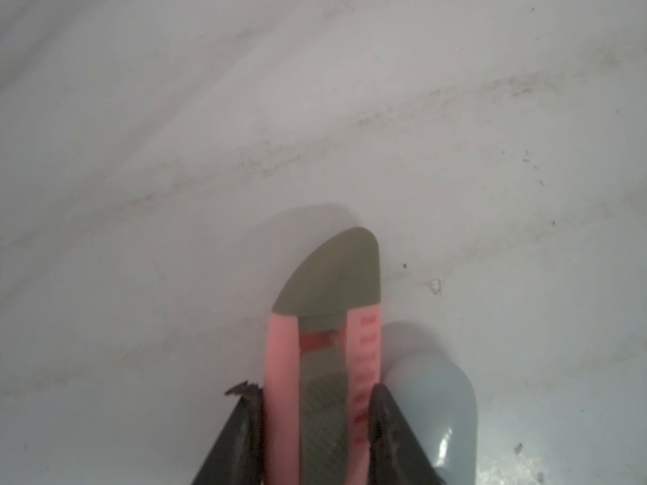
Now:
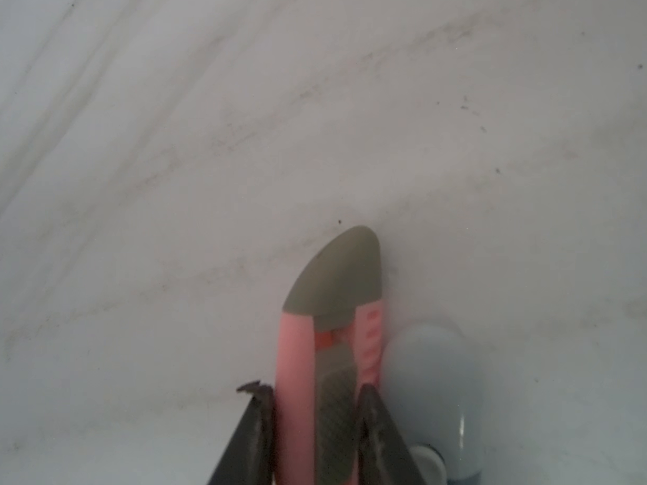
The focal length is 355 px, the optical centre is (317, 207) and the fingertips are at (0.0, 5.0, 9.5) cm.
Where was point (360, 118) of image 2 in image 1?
[426, 157]
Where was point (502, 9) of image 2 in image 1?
[559, 74]
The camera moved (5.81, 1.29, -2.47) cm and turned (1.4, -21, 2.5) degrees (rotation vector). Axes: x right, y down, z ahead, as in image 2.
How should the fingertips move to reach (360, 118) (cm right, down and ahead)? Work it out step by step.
Same point in image 1: (426, 157)
Lens distortion: small
Without the rotation = (426, 157) rotated by (-1.4, 21, -2.5) degrees = (591, 147)
Shift in x = 591 − 360 = 231 px
Pixels from centre = 591 − 317 = 274 px
Depth = (focal length × move right − pixels from centre × move ahead) ÷ shift = (355 × 5.81 − 274 × (-2.47)) ÷ 231 = (2062.55 − (-676.78)) ÷ 231 = 2739.33 ÷ 231 = 11.9 cm
Right of the camera ≈ 1.4 cm
Down from the camera ≈ -2.8 cm
From the fingertips = (right, down, depth) − fingertips = (1.4, -2.8, 11.9) − (0.0, 5.0, 9.5) = (1.4, -7.8, 2.4) cm
Between the fingers? no
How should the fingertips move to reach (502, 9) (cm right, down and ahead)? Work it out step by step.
Same point in image 1: (559, 74)
Lens distortion: small
Without the rotation = (559, 74) rotated by (-1.4, 21, -2.5) degrees = (813, 9)
Shift in x = 813 − 502 = 311 px
Pixels from centre = 813 − 317 = 496 px
Depth = (focal length × move right − pixels from centre × move ahead) ÷ shift = (355 × 5.81 − 496 × (-2.47)) ÷ 311 = (2062.55 − (-1225.12)) ÷ 311 = 3287.67 ÷ 311 = 10.6 cm
Right of the camera ≈ 5.5 cm
Down from the camera ≈ -5.5 cm
From the fingertips = (right, down, depth) − fingertips = (5.5, -5.5, 10.6) − (0.0, 5.0, 9.5) = (5.5, -10.5, 1.1) cm
Between the fingers? no
